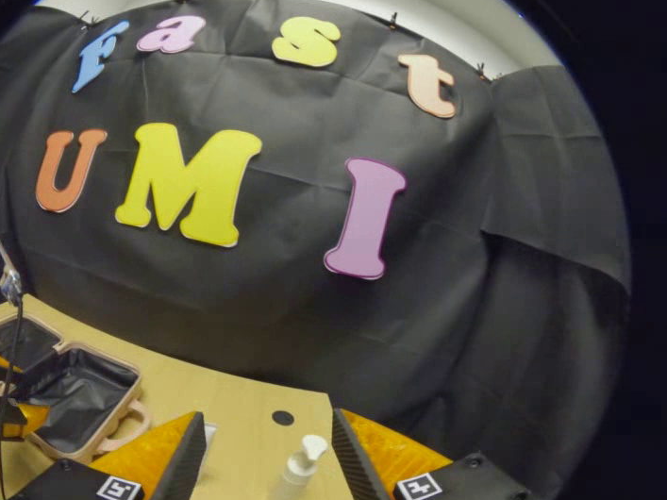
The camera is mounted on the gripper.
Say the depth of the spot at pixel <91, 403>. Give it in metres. From where the picture was taken, the spot at pixel <91, 403> is about 0.362 metres away.
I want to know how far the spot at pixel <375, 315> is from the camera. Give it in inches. Looking through the camera, the spot at pixel <375, 315> is about 29.8 inches away.
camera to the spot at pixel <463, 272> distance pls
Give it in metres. Relative to the camera, the spot at pixel <463, 272> sits at a depth of 0.832 metres.
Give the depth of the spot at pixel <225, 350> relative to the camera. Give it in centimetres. The estimated depth of the spot at pixel <225, 350> from the camera is 69.9 centimetres.
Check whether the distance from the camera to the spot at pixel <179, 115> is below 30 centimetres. no
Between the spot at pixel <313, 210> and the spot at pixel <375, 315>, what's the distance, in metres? The distance from the spot at pixel <313, 210> to the spot at pixel <375, 315> is 0.342 metres.
